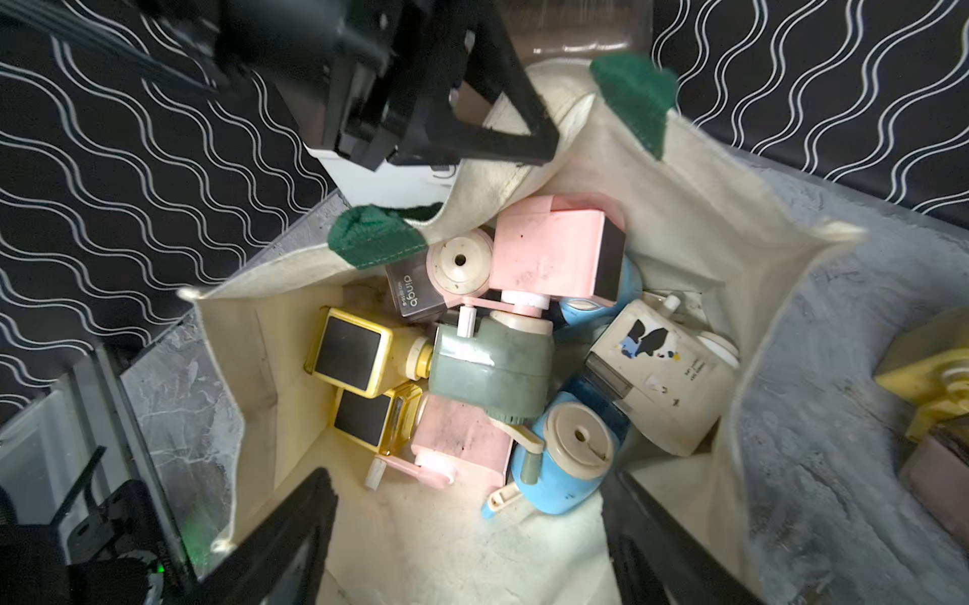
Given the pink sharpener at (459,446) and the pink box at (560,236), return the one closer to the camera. pink box
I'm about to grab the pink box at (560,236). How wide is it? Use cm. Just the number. 8.7
